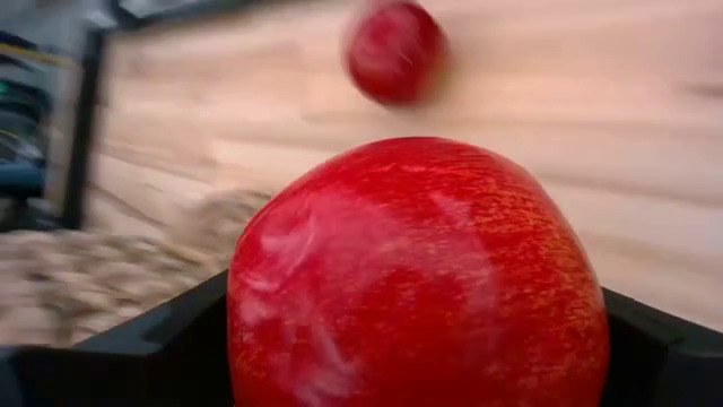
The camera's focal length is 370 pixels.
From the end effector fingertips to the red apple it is 5 centimeters.
